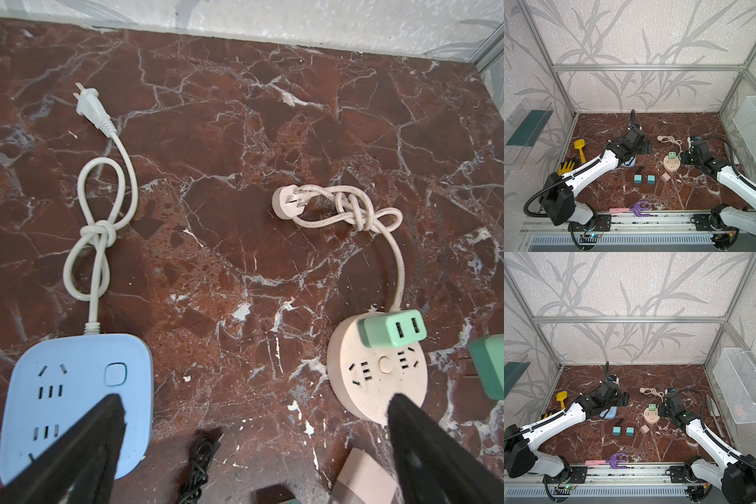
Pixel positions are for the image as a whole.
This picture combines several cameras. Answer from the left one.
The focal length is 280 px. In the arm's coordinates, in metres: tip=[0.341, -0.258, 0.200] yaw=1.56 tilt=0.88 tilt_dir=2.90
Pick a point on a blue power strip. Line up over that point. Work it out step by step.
Blue power strip: at (74, 393)
Spot straight below the gripper: (201, 388)
Error right in the picture ≈ -0.097 m
Error up in the picture ≈ 0.000 m
Picture right, in the arm's axes = (cos(yaw), sin(yaw)) = (cos(1.56), sin(1.56)) = (0.011, 1.000)
Picture up, in the arm's axes = (-sin(yaw), cos(yaw)) = (-1.000, 0.011)
Move = error right · picture right + error up · picture up = -0.097 · (0.011, 1.000) + 0.000 · (-1.000, 0.011) = (-0.001, -0.097) m
Target = tip + move = (0.341, -0.258) + (-0.001, -0.097) = (0.340, -0.355) m
Distance to move = √((-0.001)² + (-0.097)²) = 0.097 m
Lined up to begin with (within 0.02 m)? 0.097 ≥ 0.02, so no
